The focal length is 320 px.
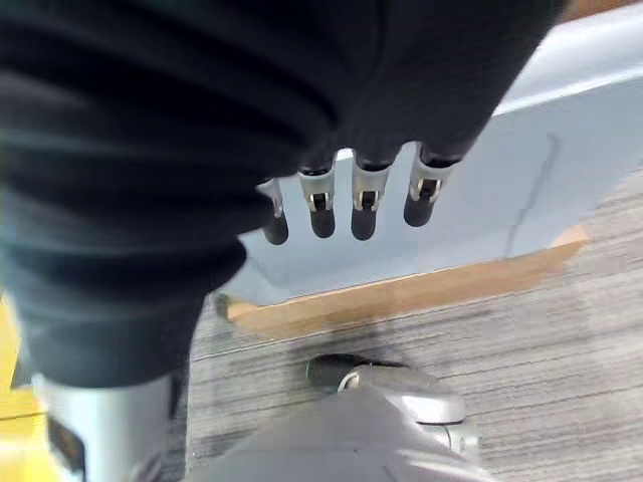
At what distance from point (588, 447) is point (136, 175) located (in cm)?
70.0

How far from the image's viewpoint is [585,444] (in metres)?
0.48

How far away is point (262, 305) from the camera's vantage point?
1.618 ft

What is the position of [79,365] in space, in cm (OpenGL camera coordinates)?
(-5.8, -2.8, -8.1)

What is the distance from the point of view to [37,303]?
6.3 cm

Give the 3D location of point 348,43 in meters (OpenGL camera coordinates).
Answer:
(0.008, 0.038, -0.057)

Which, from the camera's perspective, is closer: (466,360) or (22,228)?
(22,228)

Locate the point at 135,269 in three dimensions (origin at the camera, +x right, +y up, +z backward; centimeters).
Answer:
(-4.0, -0.3, -7.4)

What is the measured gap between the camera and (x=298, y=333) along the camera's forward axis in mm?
623

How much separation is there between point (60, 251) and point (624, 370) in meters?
0.74

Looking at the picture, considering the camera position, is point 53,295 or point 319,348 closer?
point 53,295

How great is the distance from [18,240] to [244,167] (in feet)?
0.14

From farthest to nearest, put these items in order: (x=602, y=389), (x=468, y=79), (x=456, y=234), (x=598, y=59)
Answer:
(x=602, y=389)
(x=456, y=234)
(x=598, y=59)
(x=468, y=79)

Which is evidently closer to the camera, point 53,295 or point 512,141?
point 53,295

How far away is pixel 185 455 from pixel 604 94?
2.349ft

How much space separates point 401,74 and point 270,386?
0.60 meters

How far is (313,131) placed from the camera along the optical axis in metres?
0.08

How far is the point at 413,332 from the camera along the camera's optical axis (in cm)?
58.9

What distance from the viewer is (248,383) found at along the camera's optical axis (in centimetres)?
60.9

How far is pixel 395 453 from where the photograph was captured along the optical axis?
0.18m

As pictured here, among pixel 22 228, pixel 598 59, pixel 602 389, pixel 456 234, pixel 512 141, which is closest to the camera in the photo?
pixel 22 228

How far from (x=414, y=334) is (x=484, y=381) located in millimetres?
132

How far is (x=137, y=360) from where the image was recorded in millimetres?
89
